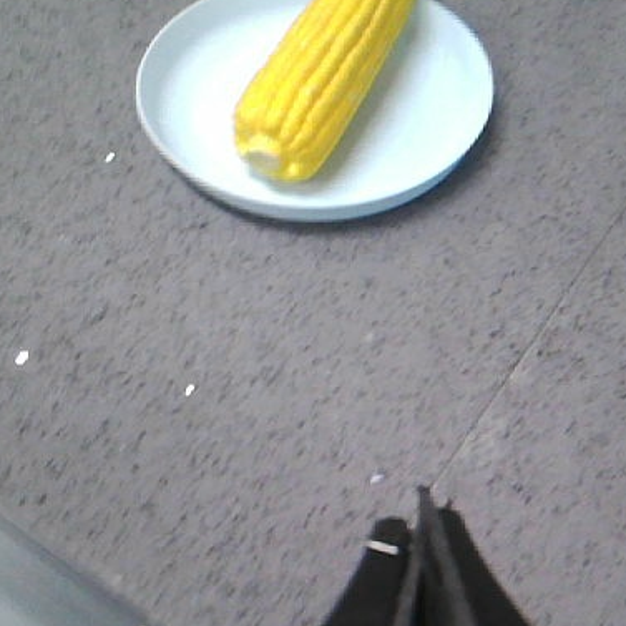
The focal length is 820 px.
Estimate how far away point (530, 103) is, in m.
0.461
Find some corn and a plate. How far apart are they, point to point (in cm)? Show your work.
Corn: at (296, 112), depth ~ 37.8 cm
Plate: at (424, 112), depth ~ 44.7 cm
Gap across the image ~ 6.4 cm
Depth gap = 44.7 - 37.8 = 6.9 cm
Total distance = sqrt(gap across the image**2 + depth gap**2) = sqrt(6.4**2 + 6.9**2) = 9.4 cm
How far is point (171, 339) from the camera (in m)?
0.360
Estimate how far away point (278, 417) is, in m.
0.341
